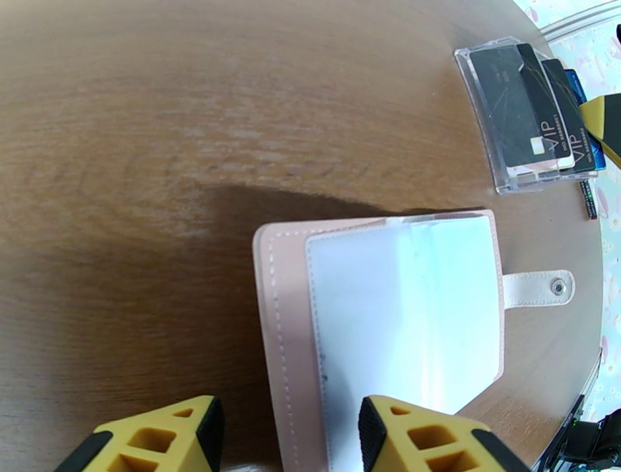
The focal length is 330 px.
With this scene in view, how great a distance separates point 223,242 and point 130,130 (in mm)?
47

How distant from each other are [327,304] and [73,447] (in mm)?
104

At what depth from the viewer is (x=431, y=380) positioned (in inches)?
5.17

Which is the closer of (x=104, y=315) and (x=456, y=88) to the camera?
(x=104, y=315)

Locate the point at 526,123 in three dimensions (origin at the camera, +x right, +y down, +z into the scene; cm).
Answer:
(14.5, -7.6, 15.6)

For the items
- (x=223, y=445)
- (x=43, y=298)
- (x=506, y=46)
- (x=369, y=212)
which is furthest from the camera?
(x=506, y=46)

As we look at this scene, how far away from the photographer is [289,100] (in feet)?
0.367

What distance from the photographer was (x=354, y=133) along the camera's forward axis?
12.4 centimetres

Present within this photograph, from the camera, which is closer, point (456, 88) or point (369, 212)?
point (369, 212)

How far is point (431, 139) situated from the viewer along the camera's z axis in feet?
0.475

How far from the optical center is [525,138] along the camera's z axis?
0.520 ft

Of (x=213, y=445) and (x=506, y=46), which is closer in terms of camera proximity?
(x=213, y=445)

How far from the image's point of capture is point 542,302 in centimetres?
14.1

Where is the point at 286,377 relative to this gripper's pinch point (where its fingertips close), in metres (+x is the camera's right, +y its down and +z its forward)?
(-0.006, -0.005, 0.009)

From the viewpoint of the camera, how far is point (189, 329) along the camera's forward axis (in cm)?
9.2

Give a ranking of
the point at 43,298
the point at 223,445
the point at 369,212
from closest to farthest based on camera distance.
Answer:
the point at 43,298
the point at 223,445
the point at 369,212

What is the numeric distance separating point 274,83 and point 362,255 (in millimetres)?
72

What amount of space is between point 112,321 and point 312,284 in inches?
2.55

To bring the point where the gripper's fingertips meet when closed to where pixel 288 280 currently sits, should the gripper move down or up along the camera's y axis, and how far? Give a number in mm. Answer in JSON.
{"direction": "up", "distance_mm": 37}

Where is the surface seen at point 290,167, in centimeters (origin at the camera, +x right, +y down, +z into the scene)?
(-0.3, -2.6, 11.0)

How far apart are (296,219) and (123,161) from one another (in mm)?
60

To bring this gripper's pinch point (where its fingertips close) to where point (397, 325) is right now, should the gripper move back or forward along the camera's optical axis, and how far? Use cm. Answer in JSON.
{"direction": "forward", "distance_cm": 3.4}

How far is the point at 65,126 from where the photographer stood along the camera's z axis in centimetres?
7.7

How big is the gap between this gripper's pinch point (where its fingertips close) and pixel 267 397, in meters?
0.017

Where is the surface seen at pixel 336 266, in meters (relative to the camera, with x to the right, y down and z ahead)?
(0.013, 0.008, 0.113)

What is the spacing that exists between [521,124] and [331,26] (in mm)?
133

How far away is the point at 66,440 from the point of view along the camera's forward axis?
68mm
